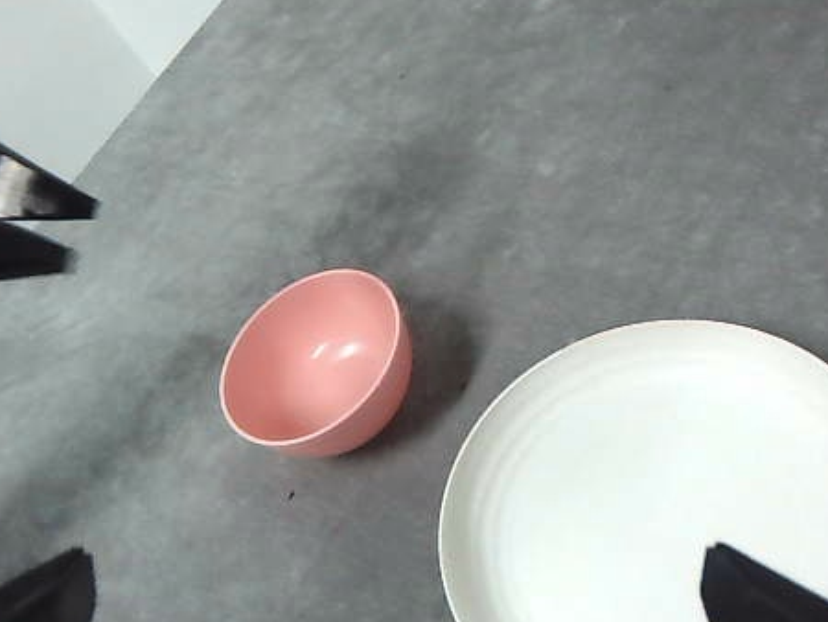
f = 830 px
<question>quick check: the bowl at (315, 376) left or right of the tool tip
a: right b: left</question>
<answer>b: left</answer>
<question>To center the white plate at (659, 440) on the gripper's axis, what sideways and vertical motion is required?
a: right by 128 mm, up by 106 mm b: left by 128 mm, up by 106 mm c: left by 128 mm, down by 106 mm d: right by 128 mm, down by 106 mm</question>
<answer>d: right by 128 mm, down by 106 mm</answer>
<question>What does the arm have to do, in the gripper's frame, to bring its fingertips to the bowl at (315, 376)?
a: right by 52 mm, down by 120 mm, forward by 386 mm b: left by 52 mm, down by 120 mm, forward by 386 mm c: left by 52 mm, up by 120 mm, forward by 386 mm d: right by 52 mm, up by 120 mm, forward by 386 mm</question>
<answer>b: left by 52 mm, down by 120 mm, forward by 386 mm</answer>
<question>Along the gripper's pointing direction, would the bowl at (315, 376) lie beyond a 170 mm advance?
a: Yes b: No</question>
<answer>a: Yes</answer>
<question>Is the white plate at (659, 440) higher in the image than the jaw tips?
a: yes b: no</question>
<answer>a: yes</answer>
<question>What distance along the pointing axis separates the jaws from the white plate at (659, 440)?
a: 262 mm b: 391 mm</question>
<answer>a: 262 mm</answer>
